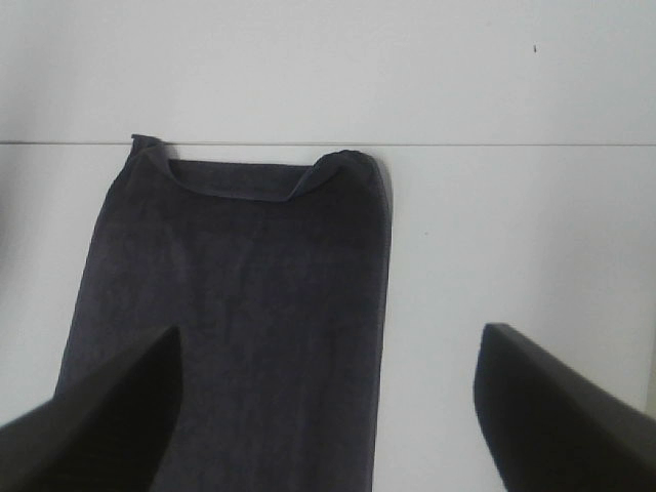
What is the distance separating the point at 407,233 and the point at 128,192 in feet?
0.96

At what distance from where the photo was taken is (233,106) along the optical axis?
0.53 metres

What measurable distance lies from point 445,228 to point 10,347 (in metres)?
0.45

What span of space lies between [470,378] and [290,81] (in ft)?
1.06

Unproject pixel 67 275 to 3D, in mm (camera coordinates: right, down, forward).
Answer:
(-268, 48, 532)

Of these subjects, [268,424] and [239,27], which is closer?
[268,424]

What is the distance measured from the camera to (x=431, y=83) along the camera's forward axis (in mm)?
472

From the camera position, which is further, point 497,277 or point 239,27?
point 239,27

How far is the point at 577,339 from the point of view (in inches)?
15.39

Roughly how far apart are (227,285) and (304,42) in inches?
10.00

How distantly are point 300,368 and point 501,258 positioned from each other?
0.630 feet

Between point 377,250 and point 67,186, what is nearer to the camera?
point 377,250

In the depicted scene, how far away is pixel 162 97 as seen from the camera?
55.3cm

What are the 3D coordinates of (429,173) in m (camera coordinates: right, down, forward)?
(0.090, -0.048, 0.452)

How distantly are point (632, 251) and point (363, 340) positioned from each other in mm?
220

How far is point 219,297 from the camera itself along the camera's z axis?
1.569ft

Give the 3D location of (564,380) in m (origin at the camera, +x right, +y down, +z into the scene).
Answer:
(0.041, 0.026, 0.089)

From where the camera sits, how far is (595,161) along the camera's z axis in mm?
417

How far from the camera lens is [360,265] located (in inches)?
17.61

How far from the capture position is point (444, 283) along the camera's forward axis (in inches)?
16.80

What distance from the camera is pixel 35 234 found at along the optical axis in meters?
0.56
